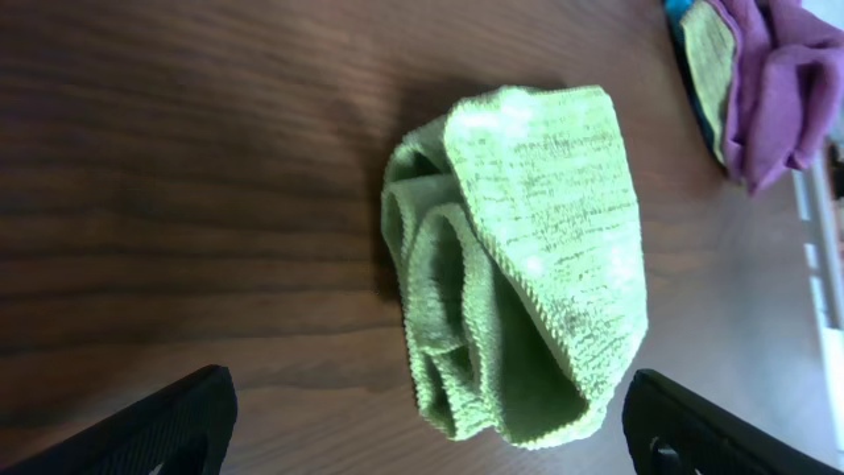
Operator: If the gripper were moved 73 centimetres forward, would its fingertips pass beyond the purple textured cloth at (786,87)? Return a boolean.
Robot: true
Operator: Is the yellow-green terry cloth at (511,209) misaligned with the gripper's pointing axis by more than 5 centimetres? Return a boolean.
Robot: false
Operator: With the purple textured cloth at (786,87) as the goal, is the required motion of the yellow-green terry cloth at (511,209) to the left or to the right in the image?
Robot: right
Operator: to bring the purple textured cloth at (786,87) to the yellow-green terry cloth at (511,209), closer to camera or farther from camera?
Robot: closer
